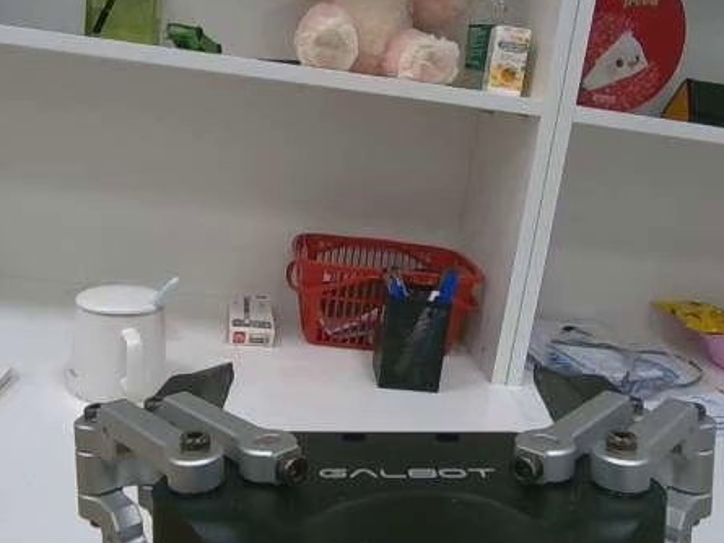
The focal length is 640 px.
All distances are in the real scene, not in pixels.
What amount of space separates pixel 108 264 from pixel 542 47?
671 millimetres

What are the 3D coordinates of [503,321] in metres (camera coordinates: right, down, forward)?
(0.171, 0.059, 0.775)

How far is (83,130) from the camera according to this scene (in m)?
0.883

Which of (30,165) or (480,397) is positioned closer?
(480,397)

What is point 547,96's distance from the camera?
2.317 feet

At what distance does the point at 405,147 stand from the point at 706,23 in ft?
1.617

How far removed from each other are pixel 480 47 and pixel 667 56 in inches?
11.77

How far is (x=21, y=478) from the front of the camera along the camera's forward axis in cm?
49.0

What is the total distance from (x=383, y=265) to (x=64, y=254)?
1.545 feet

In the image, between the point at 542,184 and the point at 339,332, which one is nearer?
the point at 542,184

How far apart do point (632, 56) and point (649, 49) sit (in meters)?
0.027

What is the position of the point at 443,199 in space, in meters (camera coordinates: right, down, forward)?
(0.124, -0.112, 0.970)

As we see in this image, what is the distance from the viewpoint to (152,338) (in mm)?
618

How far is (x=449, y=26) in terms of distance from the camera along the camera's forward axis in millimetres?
802

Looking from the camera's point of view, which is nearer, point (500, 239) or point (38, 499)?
point (38, 499)

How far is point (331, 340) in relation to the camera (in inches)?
32.90

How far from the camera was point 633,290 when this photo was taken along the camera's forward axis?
1.046 metres

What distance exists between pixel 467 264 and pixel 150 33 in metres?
0.533

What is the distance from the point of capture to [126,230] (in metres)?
0.926

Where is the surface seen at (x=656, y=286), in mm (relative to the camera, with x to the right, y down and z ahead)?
(484, 24, 1051)

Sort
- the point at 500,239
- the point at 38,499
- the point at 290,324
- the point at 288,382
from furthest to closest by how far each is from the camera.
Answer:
the point at 290,324 > the point at 500,239 > the point at 288,382 > the point at 38,499

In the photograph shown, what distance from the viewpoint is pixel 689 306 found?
3.208 ft

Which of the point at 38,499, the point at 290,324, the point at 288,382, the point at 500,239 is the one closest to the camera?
the point at 38,499
